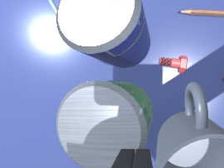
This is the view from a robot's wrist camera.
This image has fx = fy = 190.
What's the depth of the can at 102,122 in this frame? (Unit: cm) 13.3 cm
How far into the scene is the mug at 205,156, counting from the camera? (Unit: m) 0.209 m
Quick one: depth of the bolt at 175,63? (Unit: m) 0.209 m
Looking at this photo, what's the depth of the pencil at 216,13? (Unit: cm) 20.2 cm
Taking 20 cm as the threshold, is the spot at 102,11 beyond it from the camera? No
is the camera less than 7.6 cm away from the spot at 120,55 No
